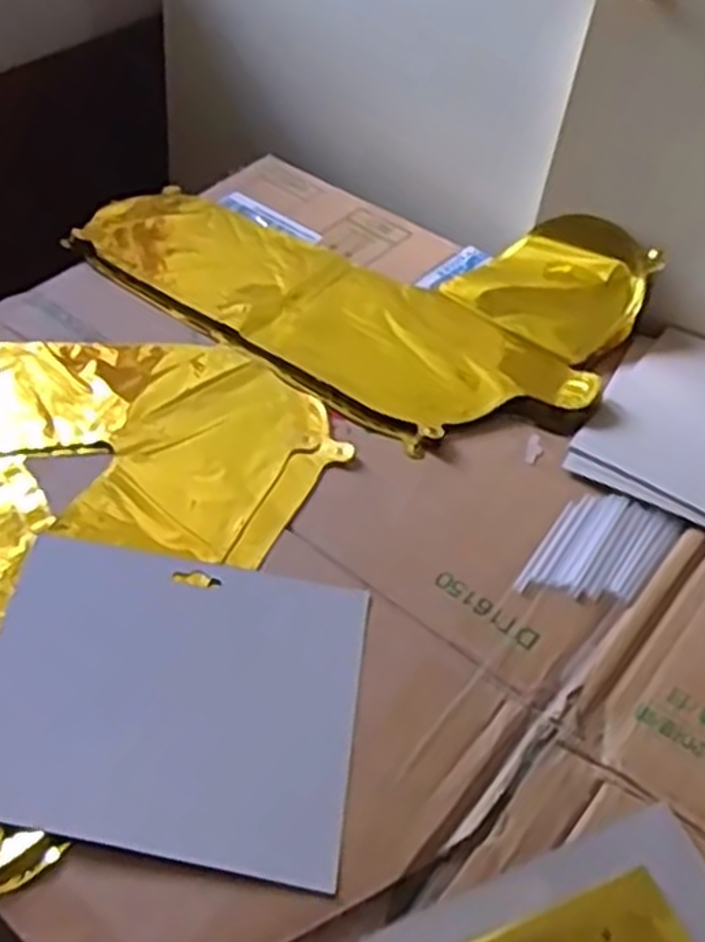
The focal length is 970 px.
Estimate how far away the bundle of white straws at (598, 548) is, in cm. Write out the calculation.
Edges: (514, 588), (682, 523)
Real span ~ 10.6 cm
Span in the image = sqrt((682 - 514)**2 + (588 - 523)**2) = 180 px
Depth = focal length * real span / span in the image = 970 * 10.6 / 180 = 57.1 cm
